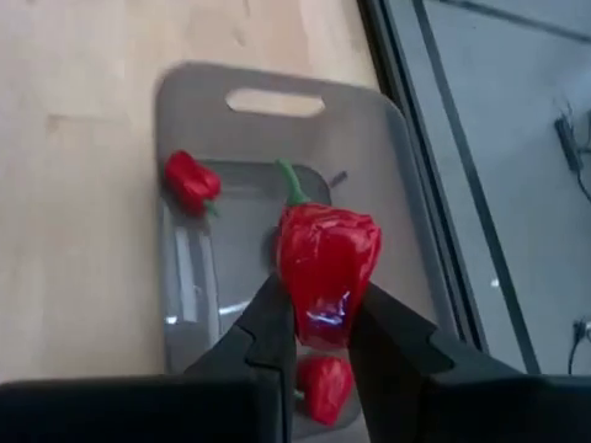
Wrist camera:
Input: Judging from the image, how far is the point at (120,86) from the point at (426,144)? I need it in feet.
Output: roughly 0.8 feet
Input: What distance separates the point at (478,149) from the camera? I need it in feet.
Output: roughly 5.8 feet
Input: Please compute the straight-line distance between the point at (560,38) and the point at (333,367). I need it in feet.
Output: roughly 9.9 feet
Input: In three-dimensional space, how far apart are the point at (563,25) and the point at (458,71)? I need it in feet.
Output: roughly 4.0 feet
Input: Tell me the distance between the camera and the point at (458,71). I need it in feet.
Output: roughly 6.3 feet
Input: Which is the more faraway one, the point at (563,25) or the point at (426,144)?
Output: the point at (563,25)
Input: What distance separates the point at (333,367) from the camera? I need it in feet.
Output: roughly 0.7 feet
